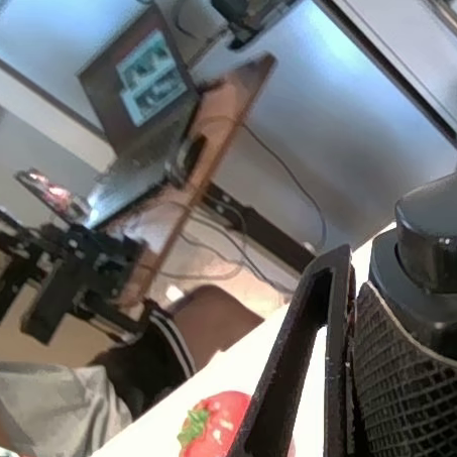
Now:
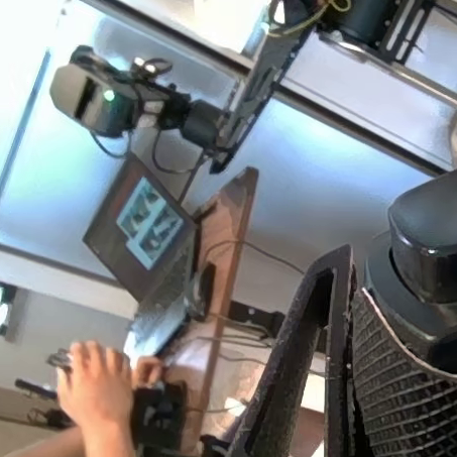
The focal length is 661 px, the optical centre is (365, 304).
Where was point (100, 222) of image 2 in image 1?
[101, 63]
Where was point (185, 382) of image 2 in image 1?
[144, 240]
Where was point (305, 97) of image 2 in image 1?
[339, 7]
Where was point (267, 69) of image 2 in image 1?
out of view
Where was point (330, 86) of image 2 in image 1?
[367, 4]
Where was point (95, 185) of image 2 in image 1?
[106, 23]
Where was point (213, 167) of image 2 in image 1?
[232, 44]
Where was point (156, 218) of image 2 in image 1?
[160, 77]
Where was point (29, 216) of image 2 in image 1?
[29, 33]
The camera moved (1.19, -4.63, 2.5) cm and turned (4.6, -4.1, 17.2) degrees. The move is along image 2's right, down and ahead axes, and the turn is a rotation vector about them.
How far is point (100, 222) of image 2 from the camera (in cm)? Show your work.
In image 1: (101, 63)
Lens distortion: small
Without the rotation = (101, 63) rotated by (-4.6, 4.1, -17.2) degrees = (110, 203)
Parallax in y = 203 − 222 = -19 px
Pixels from centre = 203 − 304 = -101 px
Depth = (focal length × move down − pixels from centre × move ahead) ÷ parallax = (661 × (-4.63) − (-101) × 2.5) ÷ (-19) = (-3060.43 − (-252.5)) ÷ (-19) = -2807.93 ÷ (-19) = 147.8 cm
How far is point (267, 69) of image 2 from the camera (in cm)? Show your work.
In image 1: out of view, so can't triangulate
Depth by eye ≈ 119.1 cm
